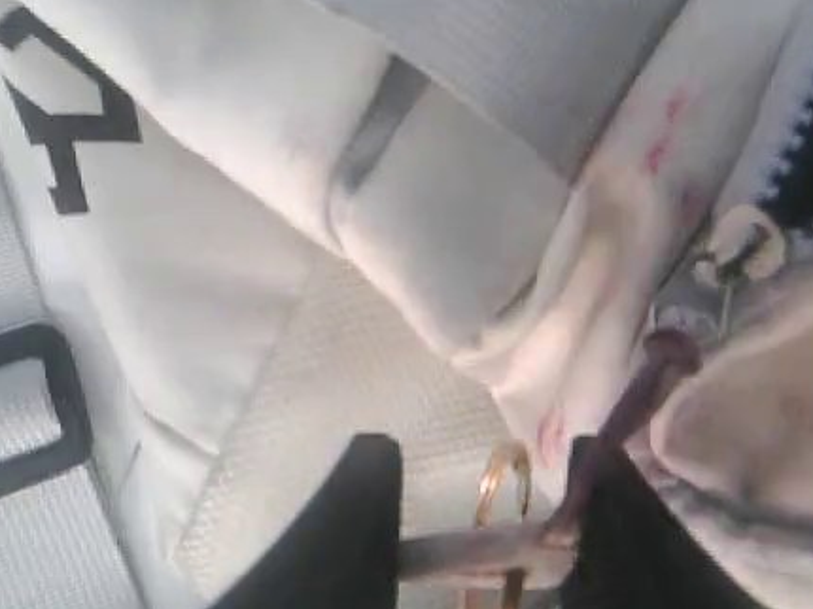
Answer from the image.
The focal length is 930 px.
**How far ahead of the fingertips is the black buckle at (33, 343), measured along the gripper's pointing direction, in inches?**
2.7 inches

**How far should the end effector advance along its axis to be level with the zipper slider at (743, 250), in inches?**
0.7 inches

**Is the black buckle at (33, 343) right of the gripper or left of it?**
Left

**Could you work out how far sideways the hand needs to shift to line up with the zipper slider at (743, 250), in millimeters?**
Right: 35 millimeters

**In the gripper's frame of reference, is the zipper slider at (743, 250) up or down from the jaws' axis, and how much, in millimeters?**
Up: 27 millimeters

